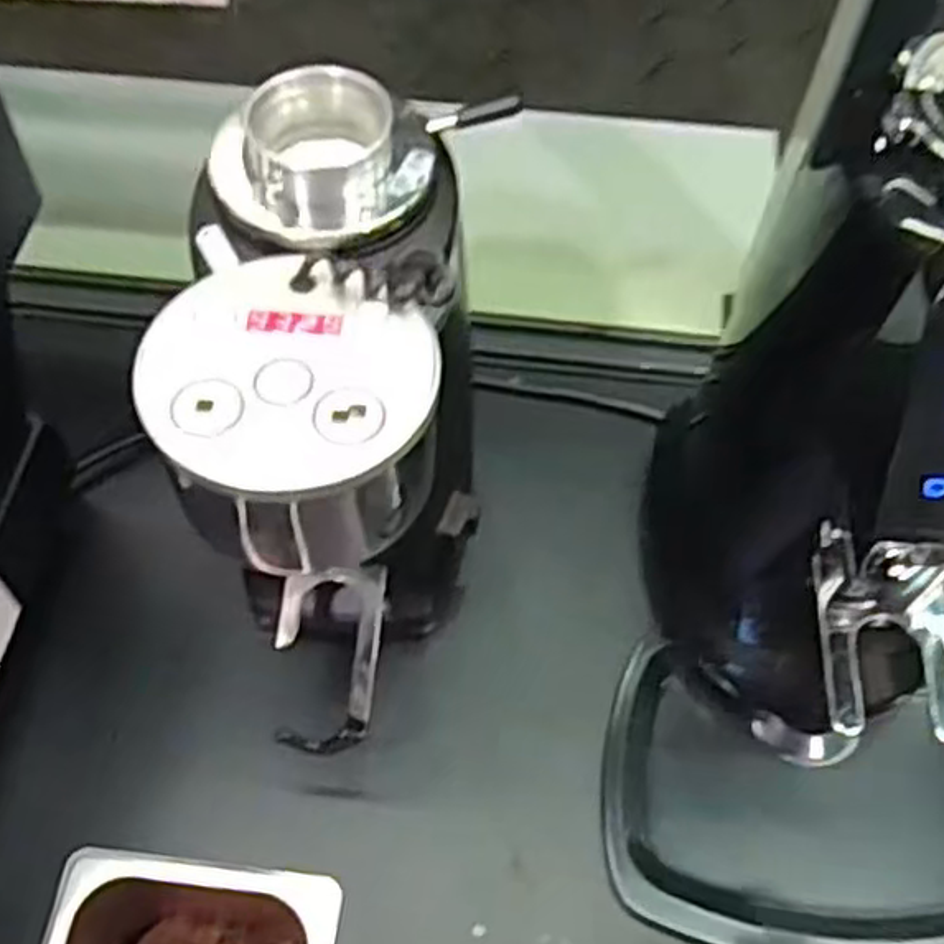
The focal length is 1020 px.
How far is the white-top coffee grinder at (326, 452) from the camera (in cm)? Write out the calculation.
Endpoints: (357, 72), (287, 746)
True size: about 36.1 cm
Size in the image = sqrt((357 - 287)^2 + (746 - 72)^2) = 678 px
Depth = focal length * true size / size in the image = 1020 * 36.1 / 678 = 54.3 cm
